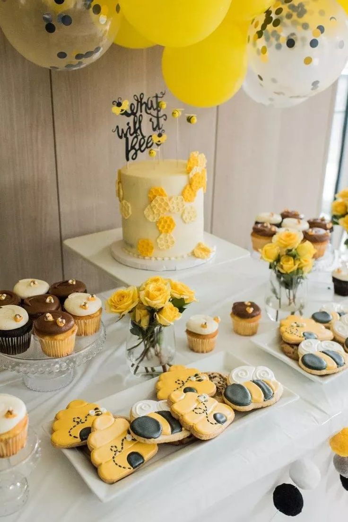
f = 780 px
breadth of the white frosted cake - 17 centimetres.
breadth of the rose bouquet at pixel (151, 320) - 13 centimetres.
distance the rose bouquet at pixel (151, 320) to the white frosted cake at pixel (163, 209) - 27 centimetres.
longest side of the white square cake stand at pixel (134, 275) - 40 centimetres.
